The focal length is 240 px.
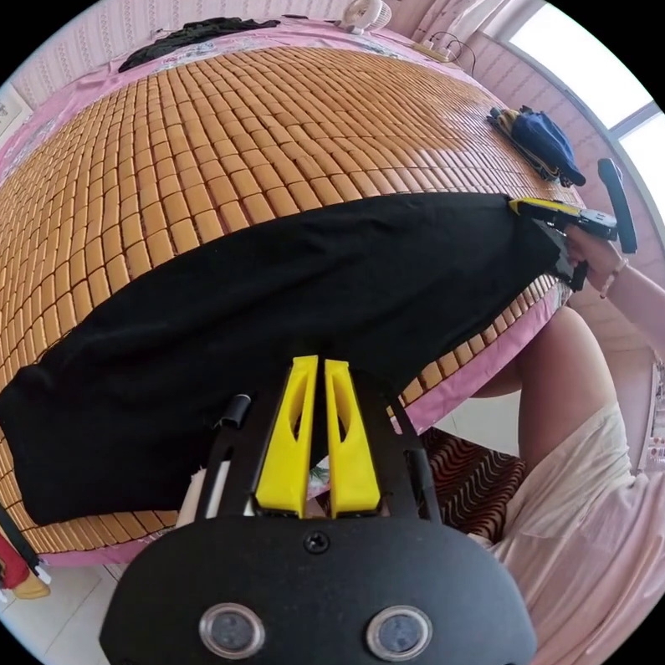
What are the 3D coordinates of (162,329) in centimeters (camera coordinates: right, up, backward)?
(-13.5, 0.6, -15.8)

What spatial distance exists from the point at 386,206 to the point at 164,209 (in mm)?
238

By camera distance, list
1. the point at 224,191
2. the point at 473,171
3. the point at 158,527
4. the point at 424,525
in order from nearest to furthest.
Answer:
the point at 424,525 < the point at 158,527 < the point at 224,191 < the point at 473,171

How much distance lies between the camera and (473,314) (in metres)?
0.251

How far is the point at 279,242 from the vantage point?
7.83 inches

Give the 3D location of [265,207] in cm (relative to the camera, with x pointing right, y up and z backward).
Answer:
(-6.7, 12.8, -21.7)

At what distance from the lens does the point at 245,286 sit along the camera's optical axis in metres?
0.184

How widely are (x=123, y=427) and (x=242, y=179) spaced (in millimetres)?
267

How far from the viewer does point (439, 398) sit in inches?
9.21

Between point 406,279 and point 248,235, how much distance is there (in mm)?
154

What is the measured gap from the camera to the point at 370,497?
5.6 cm

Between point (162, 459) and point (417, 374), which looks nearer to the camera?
point (162, 459)

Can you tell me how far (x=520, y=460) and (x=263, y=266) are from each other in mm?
443

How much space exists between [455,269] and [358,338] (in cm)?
14.9

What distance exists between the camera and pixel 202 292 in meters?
0.176

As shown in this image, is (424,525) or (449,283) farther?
(449,283)

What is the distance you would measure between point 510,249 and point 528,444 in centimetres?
31.6

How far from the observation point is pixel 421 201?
0.259 m

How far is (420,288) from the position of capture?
0.230 metres

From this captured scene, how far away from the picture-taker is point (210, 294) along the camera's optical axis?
176mm

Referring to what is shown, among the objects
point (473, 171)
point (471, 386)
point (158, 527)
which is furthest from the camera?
point (473, 171)

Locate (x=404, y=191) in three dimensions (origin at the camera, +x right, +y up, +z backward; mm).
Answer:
(93, 184, -270)

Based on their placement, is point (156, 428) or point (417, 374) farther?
point (417, 374)
